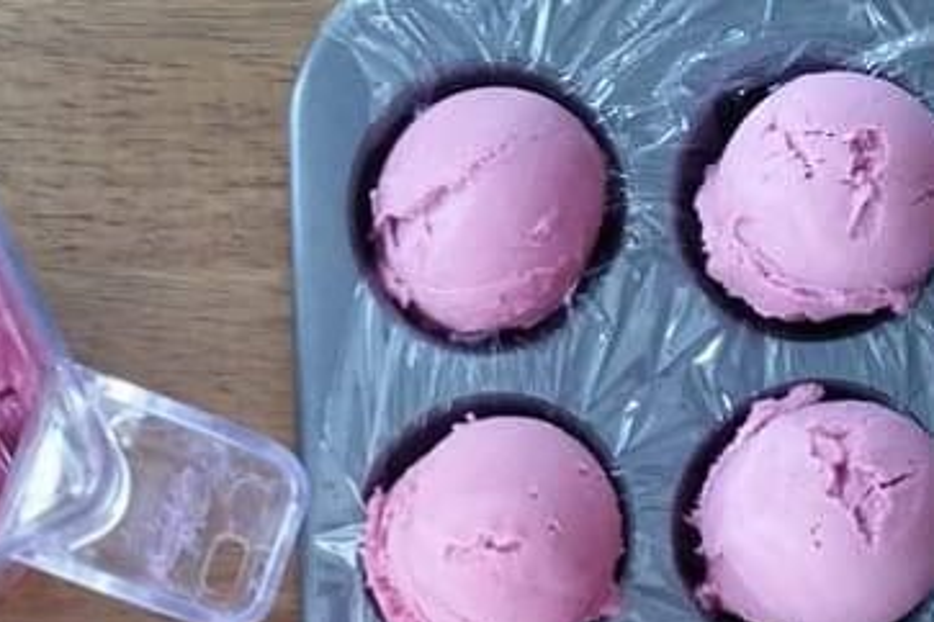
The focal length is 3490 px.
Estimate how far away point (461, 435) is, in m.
0.87
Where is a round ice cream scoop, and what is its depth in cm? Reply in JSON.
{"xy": [495, 546], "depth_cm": 85.7}
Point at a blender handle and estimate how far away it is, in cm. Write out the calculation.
Position in the image: (155, 505)
Opposite edges: (27, 451), (289, 559)
Size in pixels = sqrt((289 - 27)**2 + (559 - 451)**2) = 283 px
Real size ~ 6.8 cm
Depth = focal length * real size / size in pixels = 3490 * 6.8 / 283 = 83.9 cm
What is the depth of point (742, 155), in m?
0.88
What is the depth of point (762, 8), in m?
0.89
